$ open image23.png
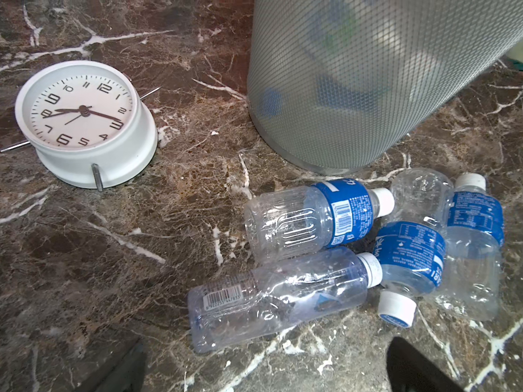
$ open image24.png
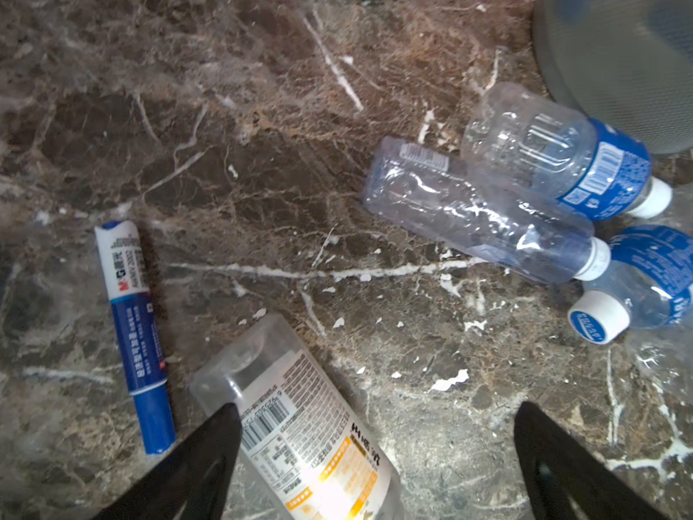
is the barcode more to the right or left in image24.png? Right
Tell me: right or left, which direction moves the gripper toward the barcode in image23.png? Right
